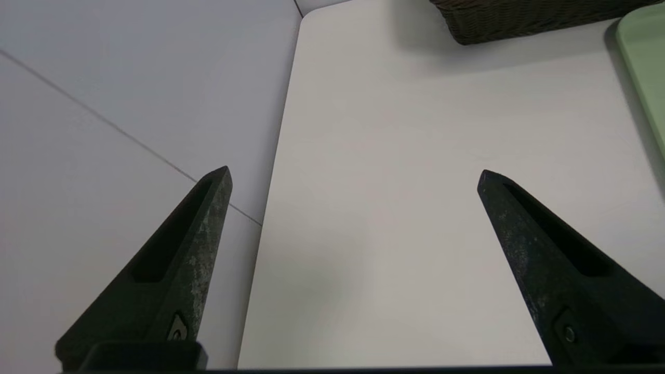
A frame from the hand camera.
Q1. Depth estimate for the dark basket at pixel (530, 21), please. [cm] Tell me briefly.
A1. From the lens, the dark basket at pixel (530, 21) is about 39.7 cm away.

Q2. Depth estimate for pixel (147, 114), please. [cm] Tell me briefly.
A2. From the lens, pixel (147, 114) is about 29.2 cm away.

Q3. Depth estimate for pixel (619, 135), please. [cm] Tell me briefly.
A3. From the lens, pixel (619, 135) is about 33.5 cm away.

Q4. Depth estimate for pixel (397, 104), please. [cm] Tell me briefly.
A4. From the lens, pixel (397, 104) is about 44.7 cm away.

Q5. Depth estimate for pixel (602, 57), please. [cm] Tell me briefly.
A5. From the lens, pixel (602, 57) is about 37.8 cm away.

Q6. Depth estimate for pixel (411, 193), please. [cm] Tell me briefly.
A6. From the lens, pixel (411, 193) is about 38.5 cm away.

